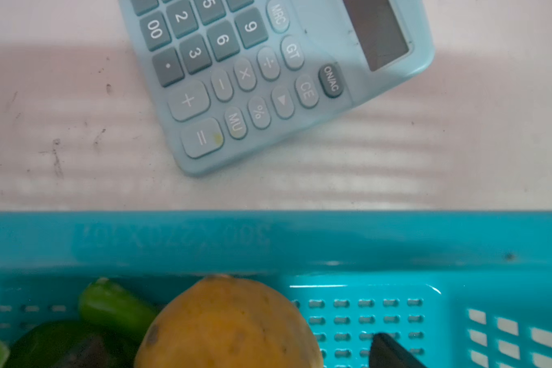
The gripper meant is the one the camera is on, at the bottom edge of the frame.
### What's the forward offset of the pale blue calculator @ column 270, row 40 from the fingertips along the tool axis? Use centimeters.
11.1 centimeters.

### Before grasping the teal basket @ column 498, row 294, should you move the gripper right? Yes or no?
Yes.

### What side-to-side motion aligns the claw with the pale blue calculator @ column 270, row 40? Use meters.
Right 0.021 meters.

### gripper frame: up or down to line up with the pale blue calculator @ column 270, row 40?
Up.

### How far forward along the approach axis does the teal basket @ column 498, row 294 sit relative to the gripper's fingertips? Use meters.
0.042 meters.

